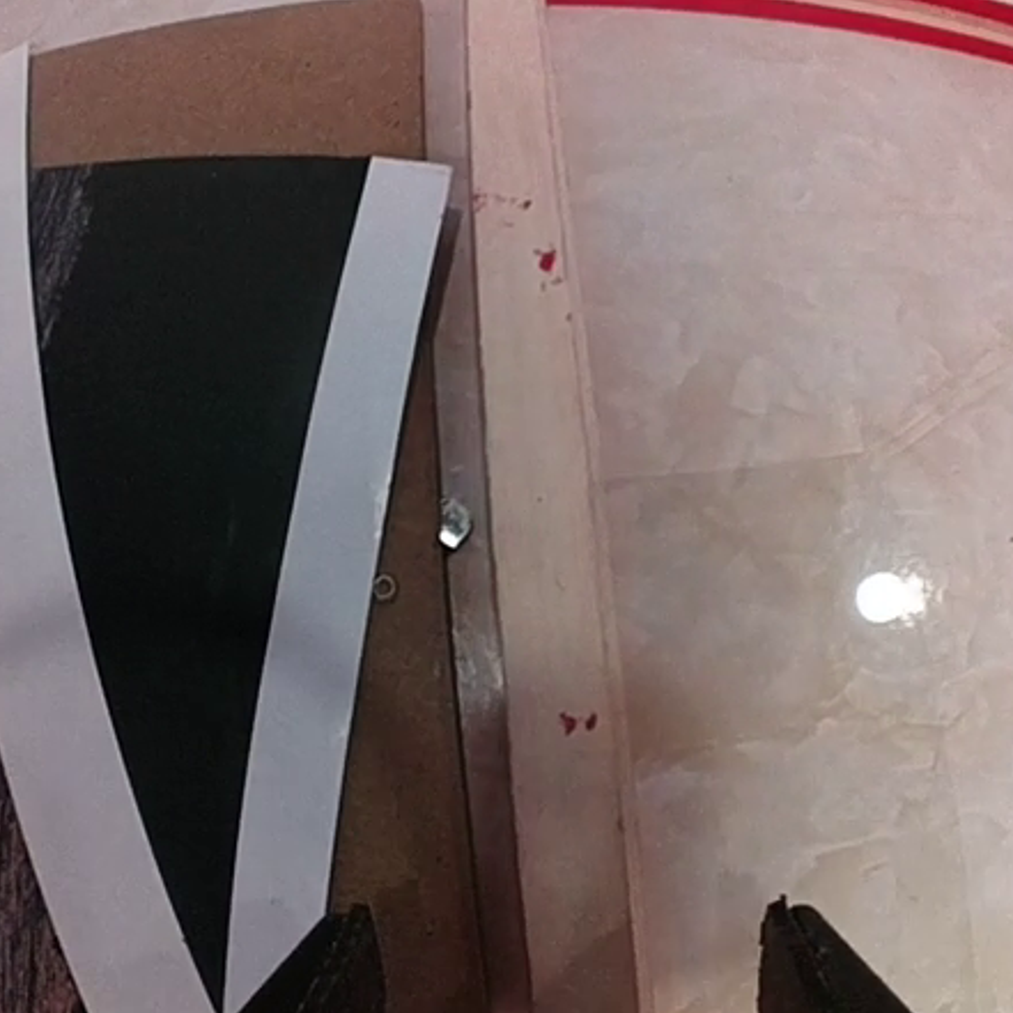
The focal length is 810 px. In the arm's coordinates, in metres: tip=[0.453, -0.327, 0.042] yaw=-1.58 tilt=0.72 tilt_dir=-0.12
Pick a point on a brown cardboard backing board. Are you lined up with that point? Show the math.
Brown cardboard backing board: pixel (318, 76)
Spot straight below the gripper: (558, 929)
Error right in the picture ≈ -0.050 m
Error up in the picture ≈ 0.171 m
Picture right, in the arm's axes = (cos(yaw), sin(yaw)) = (cos(-1.58), sin(-1.58)) = (-0.009, -1.000)
Picture up, in the arm's axes = (-sin(yaw), cos(yaw)) = (1.000, -0.009)
Move = error right × picture right + error up × picture up = -0.050 × (-0.009, -1.000) + 0.171 × (1.000, -0.009) = (0.171, 0.048) m
New position = tip + move = (0.453, -0.327) + (0.171, 0.048) = (0.624, -0.279) m
Distance to move = √(0.171² + 0.048²) = 0.178 m
Lined up (within 0.02 m)? 0.178 ≥ 0.02, so no
